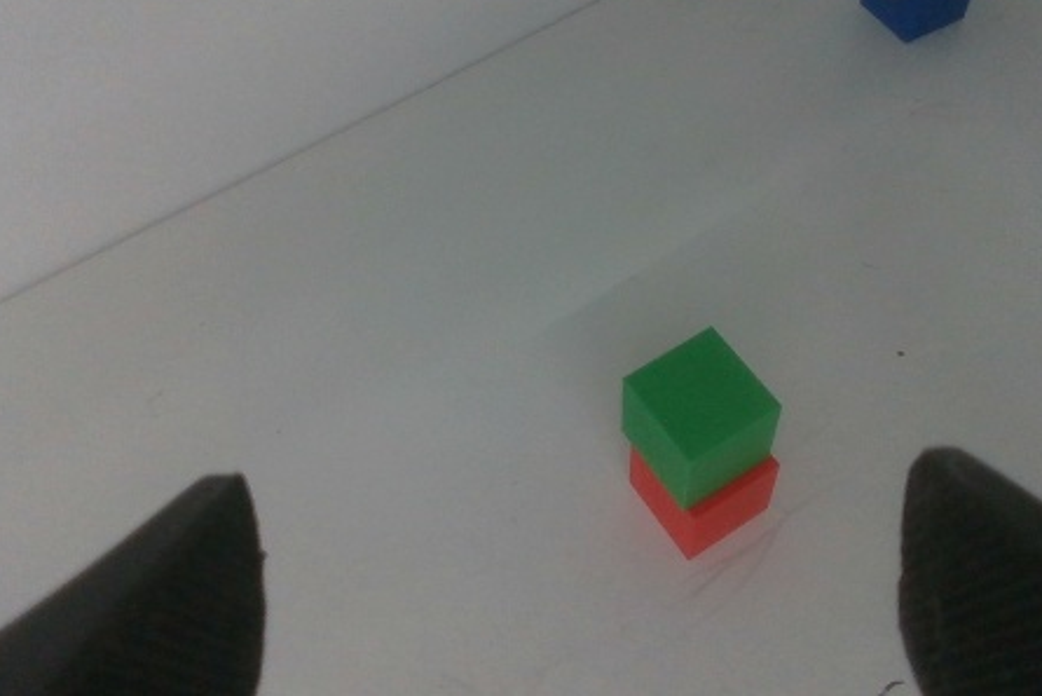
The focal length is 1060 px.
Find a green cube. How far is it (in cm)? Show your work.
Position in the image: (698, 404)
Opposite edges: (657, 360), (742, 471)
Apparent span = √((742 − 657)² + (471 − 360)²) = 140 px
Physical span ≈ 6.3 cm
Distance from the camera = focal length × physical span / apparent span = 1060 × 6.3 / 140 = 47.7 cm
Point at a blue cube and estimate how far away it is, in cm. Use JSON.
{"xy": [926, 3], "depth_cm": 71.4}
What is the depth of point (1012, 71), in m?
0.711
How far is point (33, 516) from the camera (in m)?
0.570
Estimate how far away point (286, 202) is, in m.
0.697
